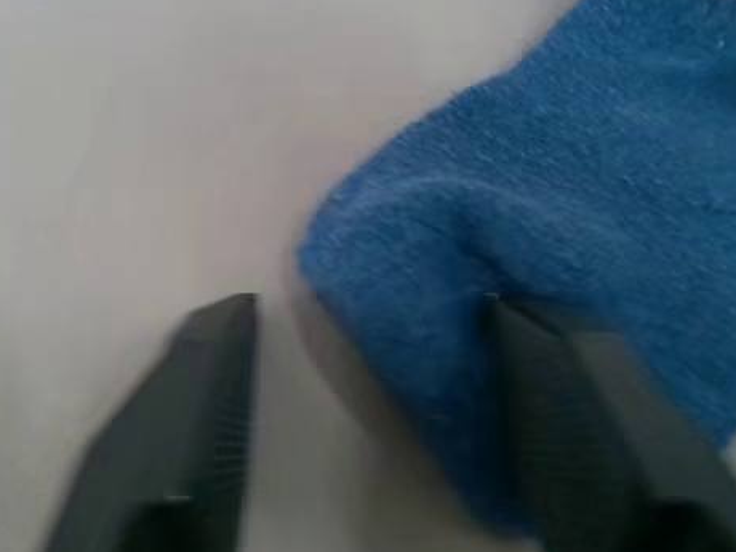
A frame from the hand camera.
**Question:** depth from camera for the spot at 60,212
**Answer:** about 0.108m

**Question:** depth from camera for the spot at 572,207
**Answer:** about 0.117m

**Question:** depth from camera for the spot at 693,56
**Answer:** about 0.155m

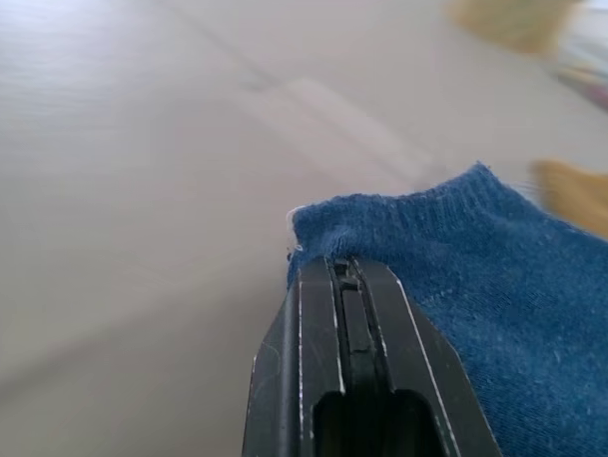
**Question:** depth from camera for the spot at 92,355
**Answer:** about 0.098m

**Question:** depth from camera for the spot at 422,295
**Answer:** about 0.109m

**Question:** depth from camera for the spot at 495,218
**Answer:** about 0.129m

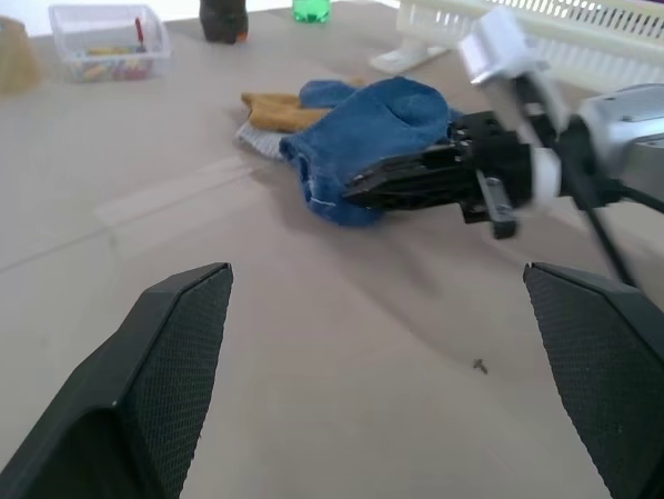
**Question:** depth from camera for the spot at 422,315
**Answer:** about 0.235m

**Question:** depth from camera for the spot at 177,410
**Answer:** about 0.071m

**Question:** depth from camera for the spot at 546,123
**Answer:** about 0.219m

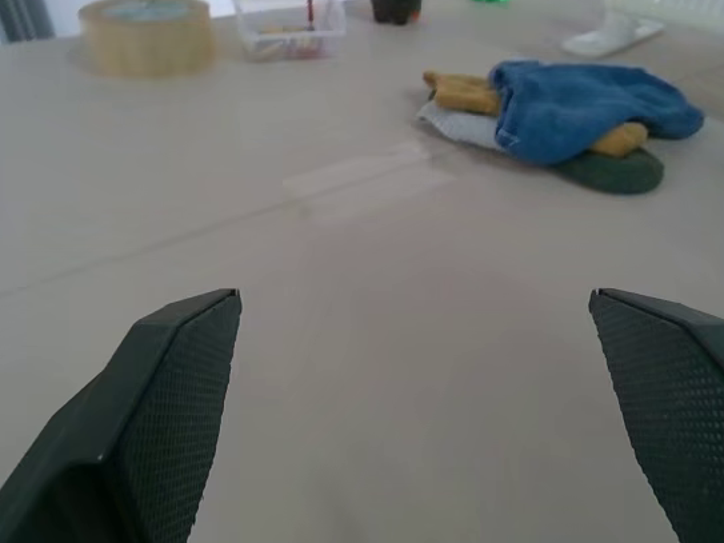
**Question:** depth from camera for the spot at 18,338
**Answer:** about 0.224m

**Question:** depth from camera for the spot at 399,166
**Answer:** about 0.350m

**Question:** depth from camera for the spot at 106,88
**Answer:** about 0.440m

